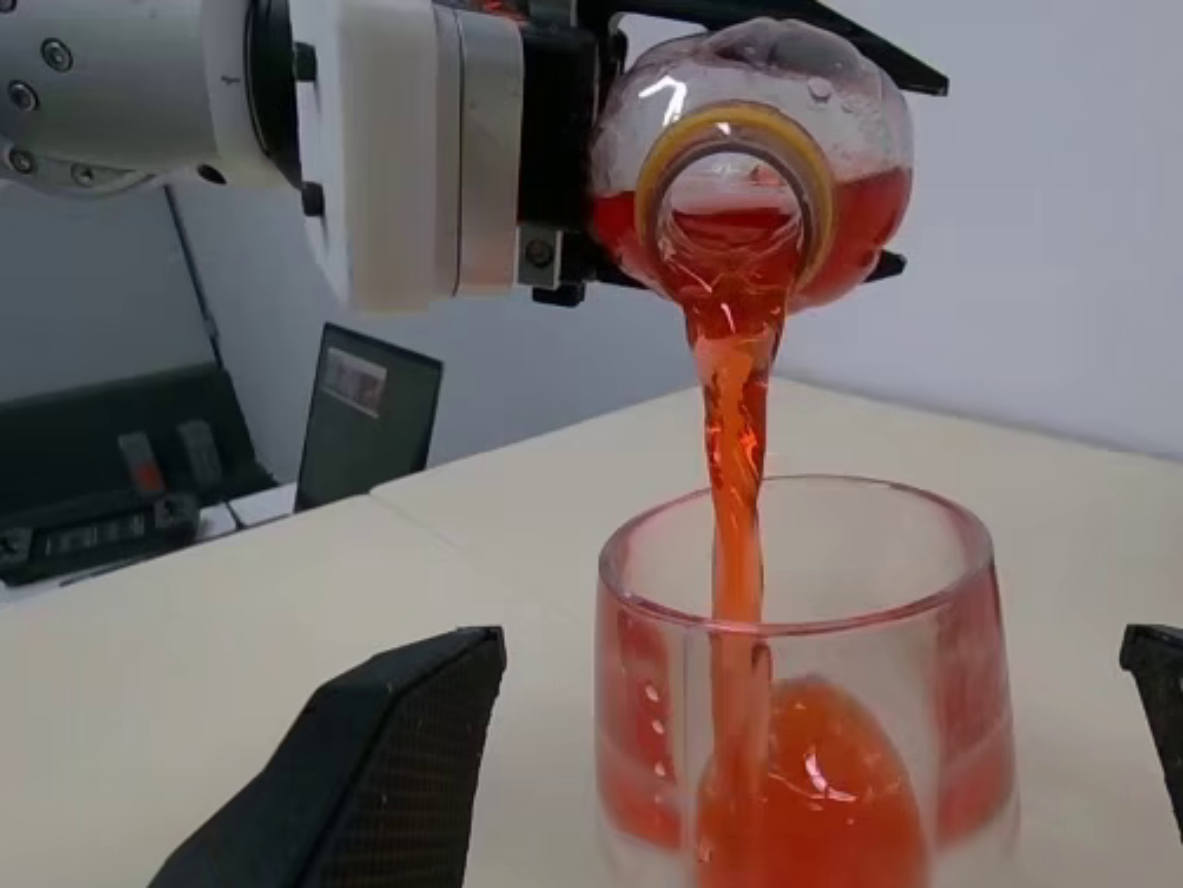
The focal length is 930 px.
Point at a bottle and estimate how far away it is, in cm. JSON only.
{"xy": [755, 142], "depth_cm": 15.3}
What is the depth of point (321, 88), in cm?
15.1
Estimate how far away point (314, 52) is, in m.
0.153
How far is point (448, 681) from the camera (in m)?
0.084
